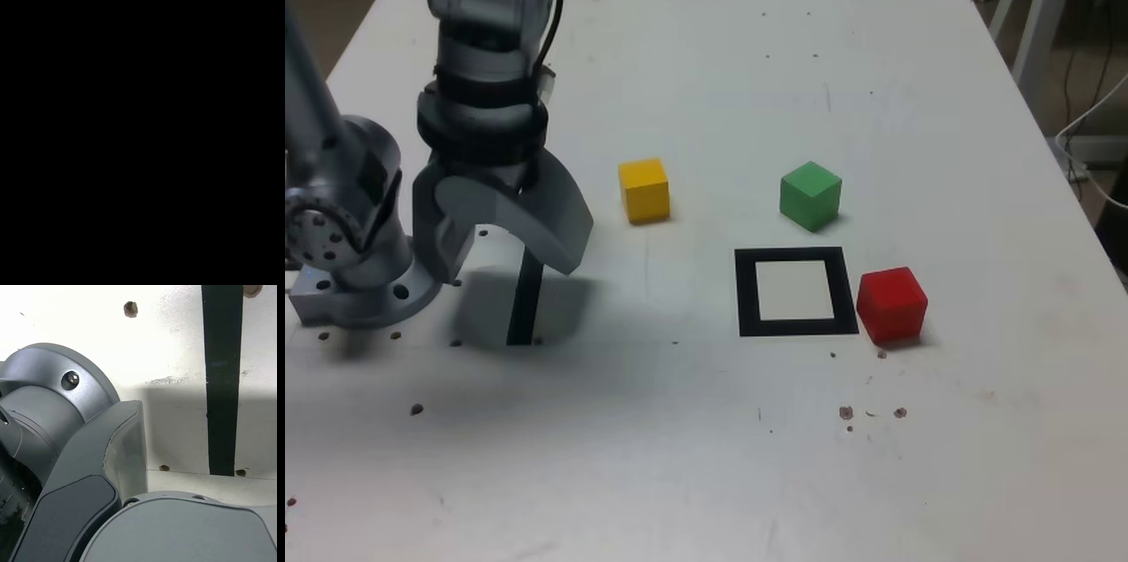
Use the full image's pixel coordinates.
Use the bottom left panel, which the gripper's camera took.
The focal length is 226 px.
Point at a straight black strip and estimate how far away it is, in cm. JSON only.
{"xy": [222, 372], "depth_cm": 13.9}
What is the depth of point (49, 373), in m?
0.15
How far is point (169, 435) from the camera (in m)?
0.18
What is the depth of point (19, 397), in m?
0.14
